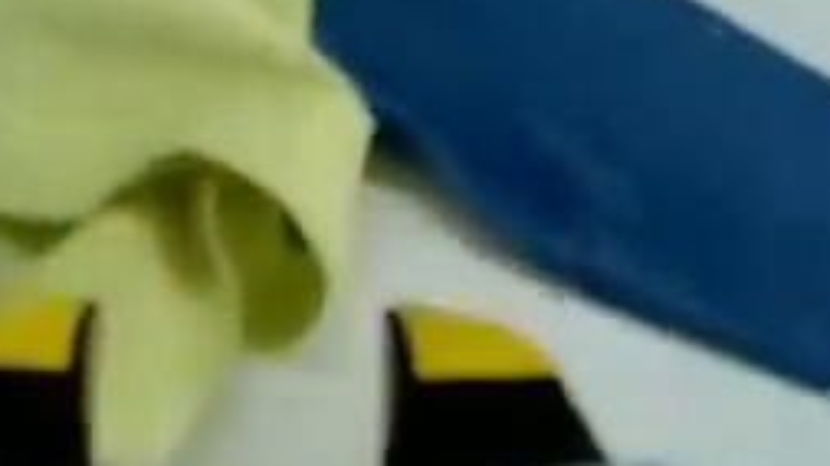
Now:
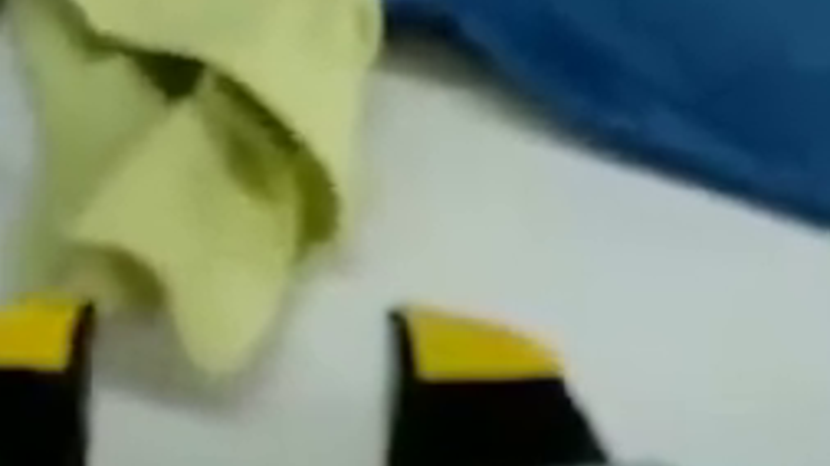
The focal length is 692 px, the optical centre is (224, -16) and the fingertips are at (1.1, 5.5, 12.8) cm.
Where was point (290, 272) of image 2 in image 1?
[229, 367]
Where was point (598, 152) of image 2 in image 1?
[542, 279]
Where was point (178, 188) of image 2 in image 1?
[111, 293]
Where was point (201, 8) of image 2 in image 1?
[157, 83]
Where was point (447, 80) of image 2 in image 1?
[398, 186]
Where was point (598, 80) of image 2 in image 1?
[551, 199]
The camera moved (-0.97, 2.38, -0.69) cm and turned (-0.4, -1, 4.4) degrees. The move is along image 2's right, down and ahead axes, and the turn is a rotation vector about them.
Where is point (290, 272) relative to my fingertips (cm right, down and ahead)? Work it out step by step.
In image 1: (229, 367)
Lens distortion: too large to triangulate
Depth by eye ≈ 16.2 cm
Right of the camera ≈ 1.7 cm
Down from the camera ≈ 7.2 cm
Offset = (right, down, depth) − fingertips = (1.7, 7.2, 16.2) − (1.1, 5.5, 12.8) = (0.6, 1.7, 3.4) cm
Between the fingers? no
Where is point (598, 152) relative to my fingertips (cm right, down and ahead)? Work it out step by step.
In image 1: (542, 279)
Lens distortion: too large to triangulate
Depth by eye ≈ 16.3 cm
Right of the camera ≈ 10.1 cm
Down from the camera ≈ 4.5 cm
Offset = (right, down, depth) − fingertips = (10.1, 4.5, 16.3) − (1.1, 5.5, 12.8) = (9.0, -1.0, 3.5) cm
Between the fingers? no
